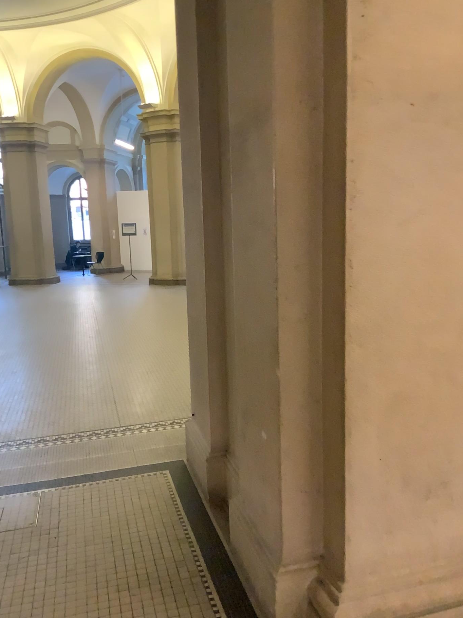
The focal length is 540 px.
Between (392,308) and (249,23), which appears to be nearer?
(392,308)

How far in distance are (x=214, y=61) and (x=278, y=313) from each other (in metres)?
1.55

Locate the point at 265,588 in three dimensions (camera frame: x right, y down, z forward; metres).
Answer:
(0.13, 1.08, 2.10)

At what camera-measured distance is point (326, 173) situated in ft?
6.12

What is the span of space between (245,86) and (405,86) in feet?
2.04

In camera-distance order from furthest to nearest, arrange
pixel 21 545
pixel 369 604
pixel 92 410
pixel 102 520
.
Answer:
pixel 92 410 → pixel 102 520 → pixel 21 545 → pixel 369 604

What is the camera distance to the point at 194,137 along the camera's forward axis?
2934mm

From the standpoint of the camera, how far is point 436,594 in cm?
198

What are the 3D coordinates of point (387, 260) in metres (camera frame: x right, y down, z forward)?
(0.52, -0.16, 1.80)

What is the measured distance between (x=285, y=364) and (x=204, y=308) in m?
1.08

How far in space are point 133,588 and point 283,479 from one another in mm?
885

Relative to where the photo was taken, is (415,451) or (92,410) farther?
(92,410)

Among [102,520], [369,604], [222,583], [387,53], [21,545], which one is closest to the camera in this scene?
[387,53]

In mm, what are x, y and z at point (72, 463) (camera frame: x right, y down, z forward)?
(-1053, 1023, 3576)

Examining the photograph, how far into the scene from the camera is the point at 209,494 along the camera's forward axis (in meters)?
3.06

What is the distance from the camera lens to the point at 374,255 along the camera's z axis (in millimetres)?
1785

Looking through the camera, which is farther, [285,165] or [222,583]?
[222,583]

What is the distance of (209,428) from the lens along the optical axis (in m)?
3.12

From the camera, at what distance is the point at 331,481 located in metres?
2.03

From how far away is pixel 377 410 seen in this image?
6.15ft

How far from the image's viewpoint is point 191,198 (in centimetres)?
299

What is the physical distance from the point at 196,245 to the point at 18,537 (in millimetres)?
1748

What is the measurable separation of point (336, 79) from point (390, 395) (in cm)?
108
